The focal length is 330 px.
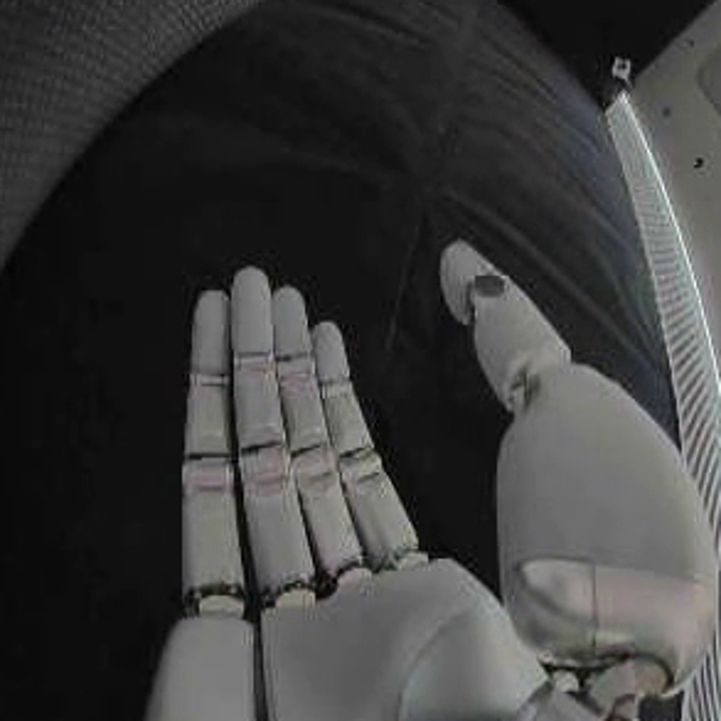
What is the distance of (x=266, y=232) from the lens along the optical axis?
66.5 centimetres

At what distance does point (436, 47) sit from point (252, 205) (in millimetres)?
1106

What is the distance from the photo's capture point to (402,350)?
2.312 ft

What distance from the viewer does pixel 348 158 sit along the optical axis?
80.8 cm

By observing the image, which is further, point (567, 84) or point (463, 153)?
point (567, 84)

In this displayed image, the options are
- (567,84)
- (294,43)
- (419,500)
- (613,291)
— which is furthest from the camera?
(567,84)

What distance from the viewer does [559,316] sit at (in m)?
0.985

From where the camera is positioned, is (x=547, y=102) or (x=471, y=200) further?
(x=547, y=102)

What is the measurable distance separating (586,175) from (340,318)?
167.3 cm

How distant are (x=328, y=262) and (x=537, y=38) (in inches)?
101.52

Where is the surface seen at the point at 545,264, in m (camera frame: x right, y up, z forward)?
(0.642, 0.282, 1.031)

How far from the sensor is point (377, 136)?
2.871ft

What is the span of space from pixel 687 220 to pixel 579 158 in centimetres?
106.8

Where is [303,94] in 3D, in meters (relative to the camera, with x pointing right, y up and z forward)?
(-0.178, 0.584, 0.818)

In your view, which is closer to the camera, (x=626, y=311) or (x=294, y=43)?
(x=294, y=43)

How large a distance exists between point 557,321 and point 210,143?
1.082 meters

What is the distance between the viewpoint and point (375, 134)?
0.875m

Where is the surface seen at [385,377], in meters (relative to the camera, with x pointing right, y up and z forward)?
(0.050, -0.027, 0.671)

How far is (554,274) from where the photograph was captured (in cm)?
104.2

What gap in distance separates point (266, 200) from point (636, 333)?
1.612 meters

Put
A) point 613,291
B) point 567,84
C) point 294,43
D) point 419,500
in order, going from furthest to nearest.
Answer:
point 567,84 → point 613,291 → point 294,43 → point 419,500

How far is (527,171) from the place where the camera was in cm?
116.7

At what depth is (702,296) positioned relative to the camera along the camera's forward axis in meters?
1.359
